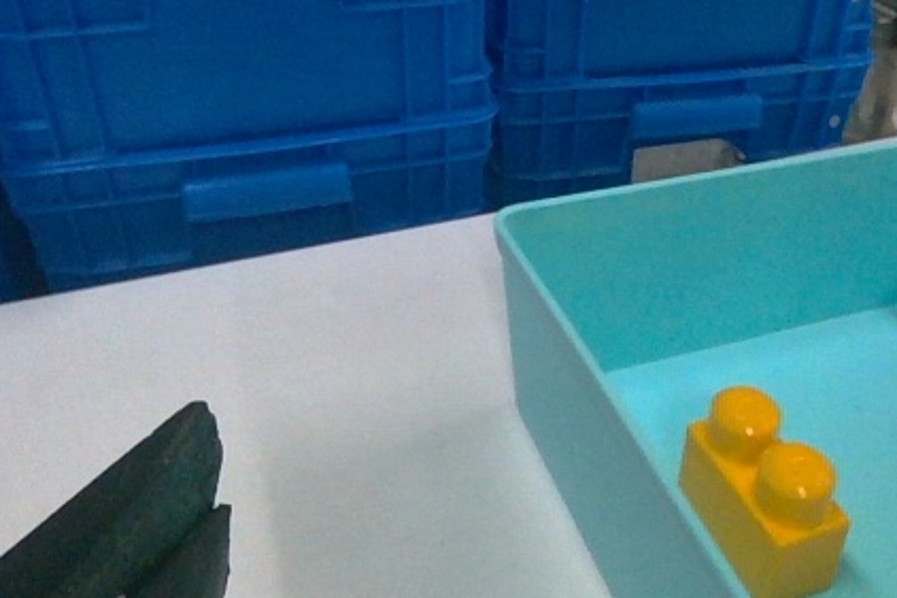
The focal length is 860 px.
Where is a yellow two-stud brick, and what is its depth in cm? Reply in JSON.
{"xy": [759, 490], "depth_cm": 29.2}
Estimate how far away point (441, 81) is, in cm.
54.9
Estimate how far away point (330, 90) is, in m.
0.528
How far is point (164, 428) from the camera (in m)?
0.091
